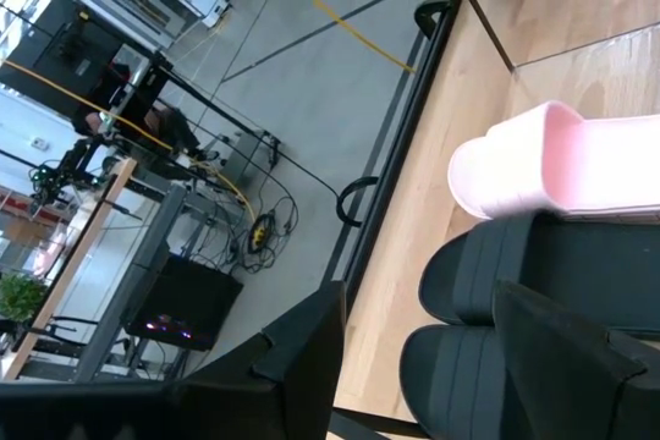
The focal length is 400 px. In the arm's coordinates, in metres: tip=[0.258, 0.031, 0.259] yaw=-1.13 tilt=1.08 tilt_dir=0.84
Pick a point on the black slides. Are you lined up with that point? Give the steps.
Black slides: at (597, 293)
Going straight down, the gripper lands at: (591, 403)
Error right in the picture ≈ 0.023 m
Error up in the picture ≈ 0.069 m
Picture right, in the arm's axes = (cos(yaw), sin(yaw)) = (cos(-1.13), sin(-1.13)) = (0.427, -0.904)
Picture up, in the arm's axes = (-sin(yaw), cos(yaw)) = (0.904, 0.427)
Move = error right · picture right + error up · picture up = 0.023 · (0.427, -0.904) + 0.069 · (0.904, 0.427) = (0.072, 0.009) m
Goal = tip + move = (0.258, 0.031) + (0.072, 0.009) = (0.330, 0.040) m
Distance to move = √(0.072² + 0.009²) = 0.073 m
Lined up (within 0.02 m)? 0.073 ≥ 0.02, so no
